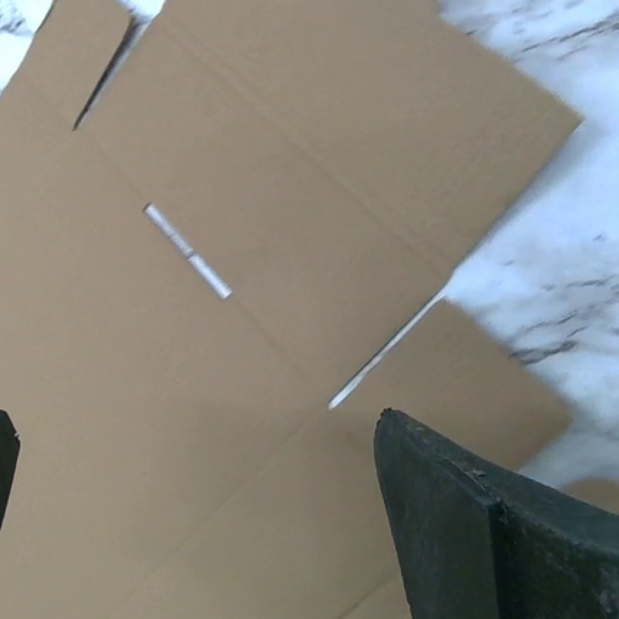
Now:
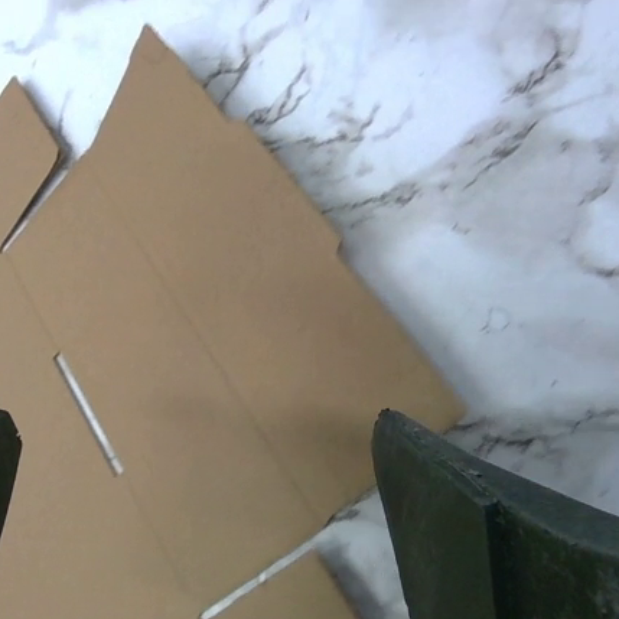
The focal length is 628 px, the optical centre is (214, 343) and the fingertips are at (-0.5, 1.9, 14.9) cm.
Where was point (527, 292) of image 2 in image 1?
out of view
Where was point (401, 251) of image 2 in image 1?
[617, 78]
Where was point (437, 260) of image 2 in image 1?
out of view
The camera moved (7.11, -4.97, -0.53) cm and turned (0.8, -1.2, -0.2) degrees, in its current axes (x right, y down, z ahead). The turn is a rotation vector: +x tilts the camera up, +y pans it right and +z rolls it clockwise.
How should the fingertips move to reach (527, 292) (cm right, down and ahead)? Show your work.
Same point in image 1: out of view, so can't triangulate
Estimated depth ≈ 17.4 cm
Right of the camera = (x − centre x) × depth / focal length = (527 − 214) × 17.4 / 628 = 8.7 cm
Down from the camera = (y − centre y) × depth / focal length = (292 − 343) × 17.4 / 628 = -1.4 cm
Offset = (right, down, depth) − fingertips = (8.7, -1.4, 17.4) − (-0.5, 1.9, 14.9) = (9.2, -3.3, 2.5) cm
Between the fingers? no
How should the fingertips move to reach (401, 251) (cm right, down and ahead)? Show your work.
Same point in image 1: (617, 78)
Lens distortion: small
Without the rotation = (617, 78) rotated by (-0.8, 1.2, 0.2) degrees = (634, 86)
Parallax in x = 634 − 401 = 233 px
Pixels from centre = 634 − 214 = 420 px
Depth = (focal length × move right − pixels from centre × move ahead) / parallax = (628 × 7.11 − 420 × (-0.53)) / 233 = (4465.08 − (-222.6)) / 233 = 4687.68 / 233 = 20.1 cm
Right of the camera = (x − centre x) × depth / focal length = (401 − 214) × 20.1 / 628 = 6.0 cm
Down from the camera = (y − centre y) × depth / focal length = (251 − 343) × 20.1 / 628 = -2.9 cm
Offset = (right, down, depth) − fingertips = (6.0, -2.9, 20.1) − (-0.5, 1.9, 14.9) = (6.5, -4.8, 5.2) cm
Between the fingers? no
